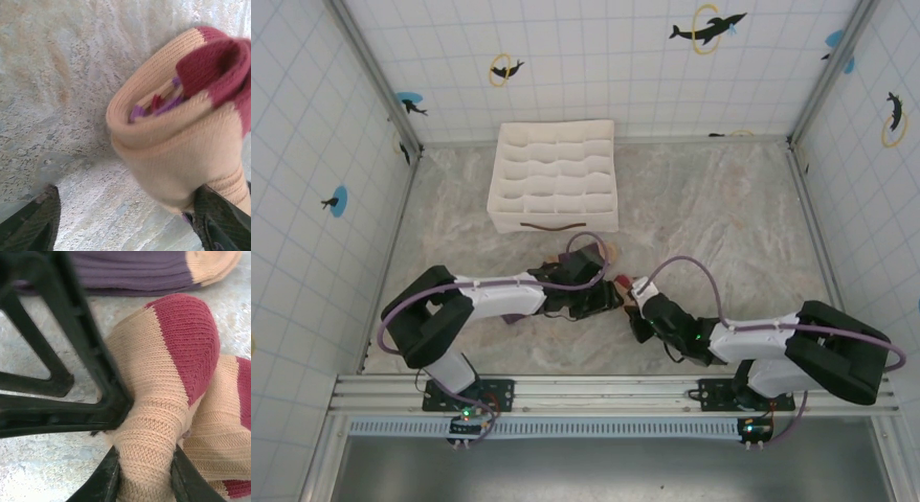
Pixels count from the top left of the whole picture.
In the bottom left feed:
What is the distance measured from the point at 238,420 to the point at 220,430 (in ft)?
0.04

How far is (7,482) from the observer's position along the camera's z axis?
0.403 ft

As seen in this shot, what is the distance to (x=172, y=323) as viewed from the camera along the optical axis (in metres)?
0.08

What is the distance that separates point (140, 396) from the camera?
0.08 m

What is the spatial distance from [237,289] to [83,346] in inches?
6.16

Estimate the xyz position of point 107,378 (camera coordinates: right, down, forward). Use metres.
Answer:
(-0.006, 0.001, 0.076)

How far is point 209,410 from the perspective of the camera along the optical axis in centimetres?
9.7

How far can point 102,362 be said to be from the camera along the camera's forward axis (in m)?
0.07

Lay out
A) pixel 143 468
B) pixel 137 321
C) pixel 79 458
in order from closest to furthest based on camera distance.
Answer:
pixel 143 468 → pixel 137 321 → pixel 79 458

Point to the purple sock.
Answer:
(129,269)

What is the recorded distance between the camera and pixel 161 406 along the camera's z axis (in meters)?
0.07

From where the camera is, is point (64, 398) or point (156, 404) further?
point (64, 398)

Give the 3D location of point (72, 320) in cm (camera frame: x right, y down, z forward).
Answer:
(-1.5, -1.6, 5.9)

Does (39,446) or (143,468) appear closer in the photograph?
(143,468)

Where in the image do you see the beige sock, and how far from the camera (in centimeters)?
(149, 424), 7.1 centimeters

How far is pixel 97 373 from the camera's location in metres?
0.07

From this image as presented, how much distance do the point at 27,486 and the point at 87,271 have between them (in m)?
0.17

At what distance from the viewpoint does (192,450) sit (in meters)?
0.10

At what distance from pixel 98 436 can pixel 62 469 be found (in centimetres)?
2.7
